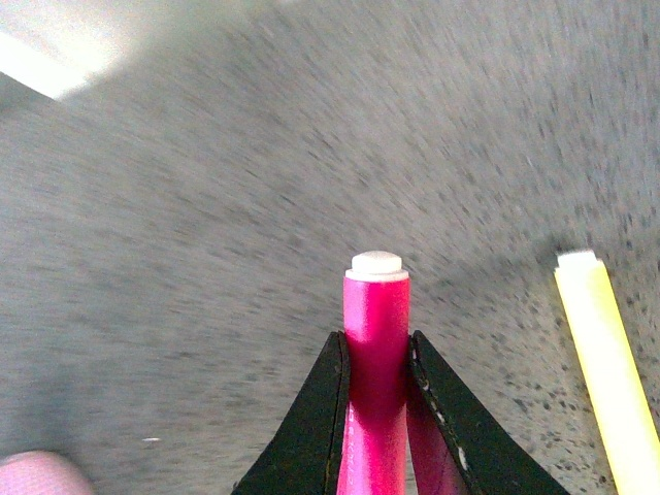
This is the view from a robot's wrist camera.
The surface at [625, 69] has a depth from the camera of 167mm.
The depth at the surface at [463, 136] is 182mm.
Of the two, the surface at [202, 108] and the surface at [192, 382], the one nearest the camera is the surface at [192, 382].
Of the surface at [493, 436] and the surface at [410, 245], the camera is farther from the surface at [410, 245].
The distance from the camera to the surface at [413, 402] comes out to 78mm.
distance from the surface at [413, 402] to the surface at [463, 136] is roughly 139mm
